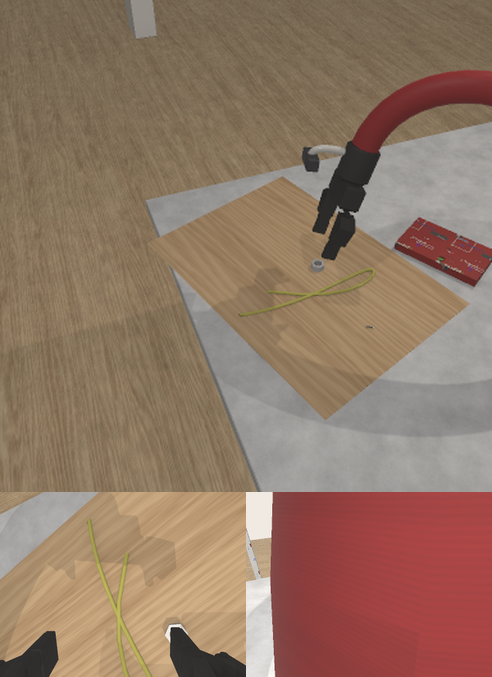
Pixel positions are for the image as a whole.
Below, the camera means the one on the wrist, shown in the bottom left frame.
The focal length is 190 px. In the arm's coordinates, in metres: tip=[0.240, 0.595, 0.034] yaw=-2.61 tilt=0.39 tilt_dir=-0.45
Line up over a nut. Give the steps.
Nut: pixel (173, 625)
Going straight down, the gripper lands at: (136, 627)
Gap right in the picture ≈ 0.052 m
Gap up in the picture ≈ 0.003 m
Picture right, in the arm's axes = (cos(yaw), sin(yaw)) = (cos(-2.61), sin(-2.61)) = (-0.862, -0.507)
Picture up, in the arm's axes = (-sin(yaw), cos(yaw)) = (0.507, -0.862)
Move = gap right · picture right + gap up · picture up = 0.052 · (-0.862, -0.507) + 0.003 · (0.507, -0.862) = (-0.043, -0.029) m
New position = tip + move = (0.240, 0.595) + (-0.043, -0.029) = (0.197, 0.566) m
Length of the move = √((-0.043)² + (-0.029)²) = 0.052 m
Lined up before moving (within 0.02 m)? 0.052 ≥ 0.02, so no
